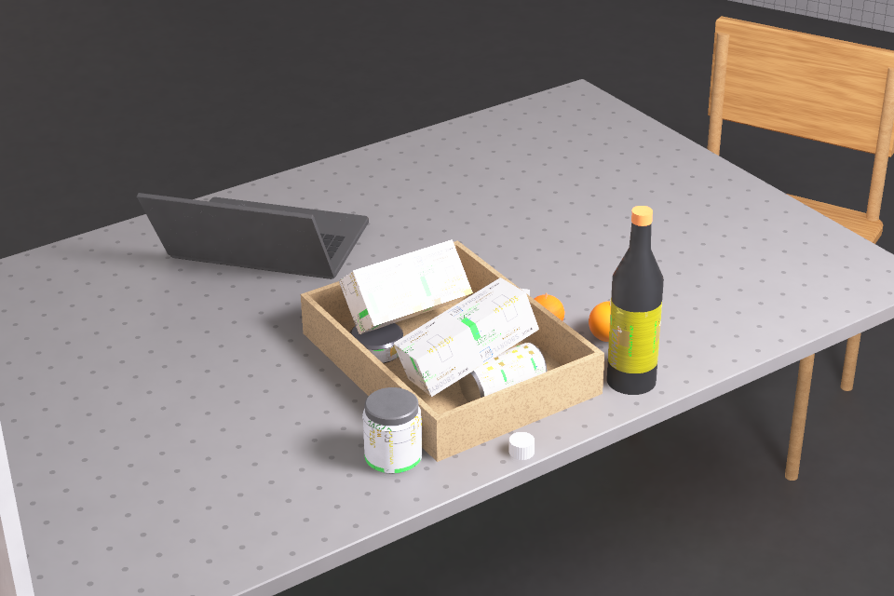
How far off is the jar near (392, 430) from the surface at (707, 574) (feet)? A rough figure will do.

4

camera to the jar near (392, 430) distance pls
Report lengths in feet. A rough figure will do.

7

Is the separation between the box near (405, 287) and the camera under 10 ft? Yes or no?

Yes.

Is the cap near (521, 445) in front of the surface at (707, 574), as seen from the camera? Yes or no?

Yes.

